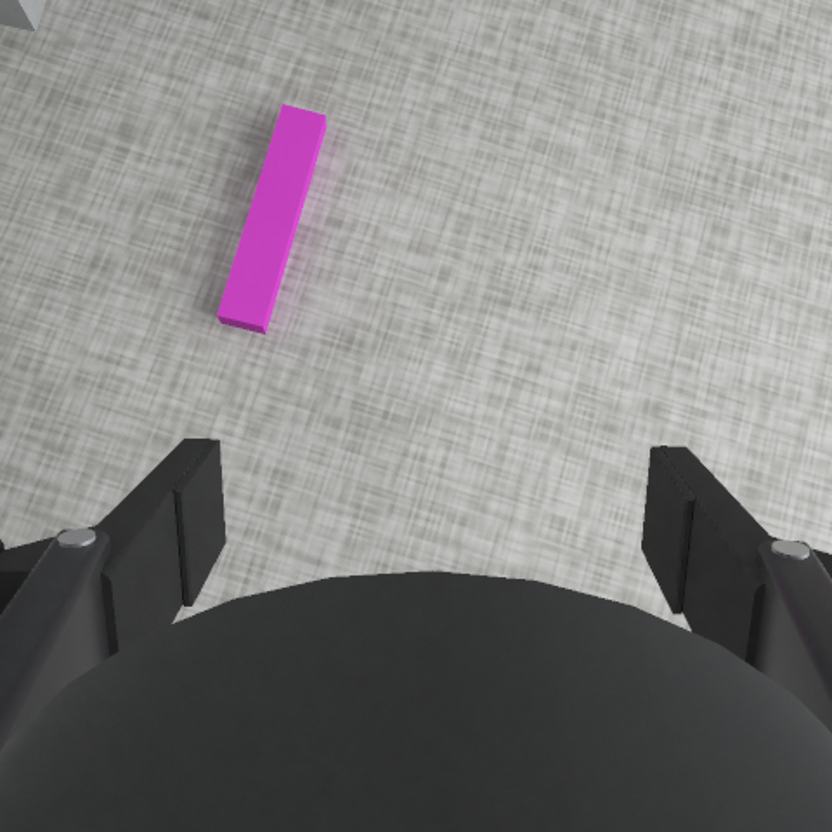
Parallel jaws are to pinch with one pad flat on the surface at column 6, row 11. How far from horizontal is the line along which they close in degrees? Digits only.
0

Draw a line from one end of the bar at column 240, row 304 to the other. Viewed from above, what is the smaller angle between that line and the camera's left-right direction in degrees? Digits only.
77

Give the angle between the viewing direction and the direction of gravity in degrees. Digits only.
13

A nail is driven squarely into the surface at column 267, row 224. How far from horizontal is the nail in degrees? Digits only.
90

